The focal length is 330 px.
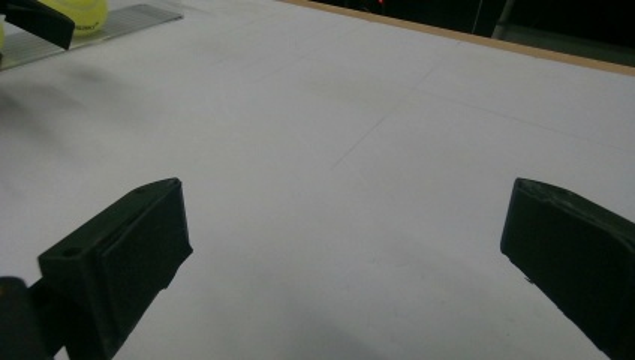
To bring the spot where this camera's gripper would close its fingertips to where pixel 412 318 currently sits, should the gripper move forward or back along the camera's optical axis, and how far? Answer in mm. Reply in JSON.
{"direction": "forward", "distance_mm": 22}

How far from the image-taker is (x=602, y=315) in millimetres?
67

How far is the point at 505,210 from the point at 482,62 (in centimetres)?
21.7

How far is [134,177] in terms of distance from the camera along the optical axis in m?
0.195

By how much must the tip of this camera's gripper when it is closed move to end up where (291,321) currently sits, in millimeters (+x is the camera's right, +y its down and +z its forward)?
(-19, 51, 20)

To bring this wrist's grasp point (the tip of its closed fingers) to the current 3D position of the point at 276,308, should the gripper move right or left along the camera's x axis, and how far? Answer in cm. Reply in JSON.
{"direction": "left", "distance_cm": 2.6}

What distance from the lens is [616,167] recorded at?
0.212 metres

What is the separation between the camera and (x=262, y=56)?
33.5cm

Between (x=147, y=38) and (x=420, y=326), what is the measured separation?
0.397 m

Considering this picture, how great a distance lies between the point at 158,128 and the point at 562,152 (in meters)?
0.285

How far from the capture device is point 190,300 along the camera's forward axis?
0.138m

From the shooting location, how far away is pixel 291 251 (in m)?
0.158

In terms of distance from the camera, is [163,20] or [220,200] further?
[163,20]

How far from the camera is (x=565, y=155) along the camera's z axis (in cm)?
22.1

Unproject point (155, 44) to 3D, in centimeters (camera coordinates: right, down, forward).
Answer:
(-17.7, -14.8, 35.4)

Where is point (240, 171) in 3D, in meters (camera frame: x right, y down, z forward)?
(-0.047, -0.005, 0.200)

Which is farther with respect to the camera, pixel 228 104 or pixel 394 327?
pixel 228 104

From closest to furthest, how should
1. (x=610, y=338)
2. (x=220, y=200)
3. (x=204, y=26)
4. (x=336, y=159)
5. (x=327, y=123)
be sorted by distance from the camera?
(x=610, y=338) → (x=220, y=200) → (x=336, y=159) → (x=327, y=123) → (x=204, y=26)

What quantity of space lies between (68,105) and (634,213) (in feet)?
1.277

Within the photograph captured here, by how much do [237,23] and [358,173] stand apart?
31.3 cm

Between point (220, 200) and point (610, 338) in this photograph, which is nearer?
point (610, 338)

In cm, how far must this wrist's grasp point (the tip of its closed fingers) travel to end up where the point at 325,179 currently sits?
8.5

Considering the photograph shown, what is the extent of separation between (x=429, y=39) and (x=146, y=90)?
1.017 feet

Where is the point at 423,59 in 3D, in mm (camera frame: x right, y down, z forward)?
(110, -125, 336)

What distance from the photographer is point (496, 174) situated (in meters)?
0.204

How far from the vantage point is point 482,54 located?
1.150 feet

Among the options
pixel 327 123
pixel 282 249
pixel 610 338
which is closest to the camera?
pixel 610 338
